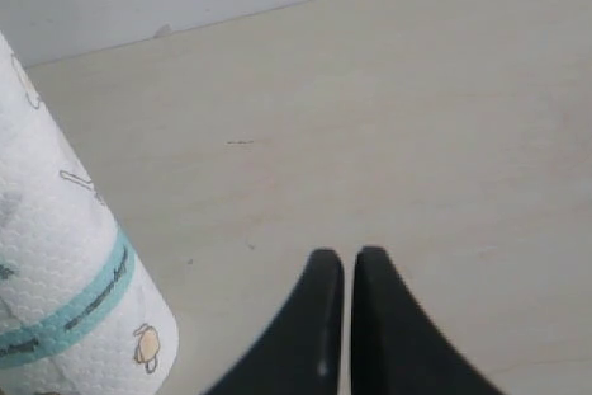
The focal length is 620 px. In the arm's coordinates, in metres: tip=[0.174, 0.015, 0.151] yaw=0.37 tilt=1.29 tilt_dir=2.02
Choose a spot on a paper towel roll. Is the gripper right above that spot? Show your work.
Paper towel roll: at (57, 307)
Where the gripper would land: below the image
Error right in the image: about -0.153 m
Error up in the image: about 0.093 m
Image right, in the arm's axes = (cos(yaw), sin(yaw)) = (cos(0.37), sin(0.37)) = (0.932, 0.362)
Image up, in the arm's axes = (-sin(yaw), cos(yaw)) = (-0.362, 0.932)
Move = error right * image right + error up * image up = -0.153 * (0.932, 0.362) + 0.093 * (-0.362, 0.932) = (-0.176, 0.031) m
Goal = tip + move = (0.174, 0.015) + (-0.176, 0.031) = (-0.002, 0.046) m
Distance to move = sqrt((-0.176)^2 + 0.031^2) = 0.179 m
Lined up (within 0.02 m)? 0.179 >= 0.02, so no
